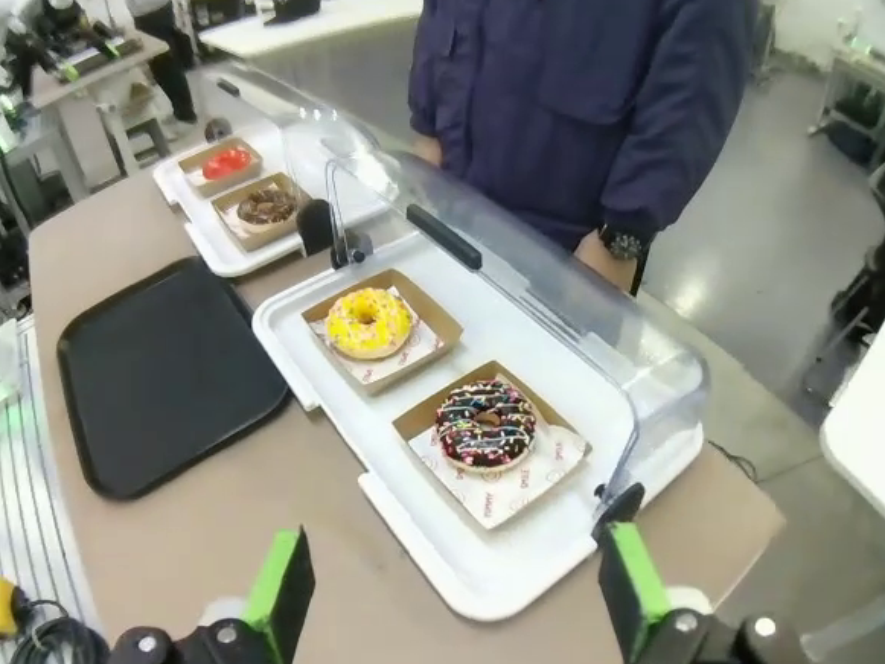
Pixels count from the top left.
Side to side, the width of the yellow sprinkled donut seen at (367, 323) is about 9.5 centimeters.
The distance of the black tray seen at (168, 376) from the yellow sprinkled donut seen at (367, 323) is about 25.2 centimeters.
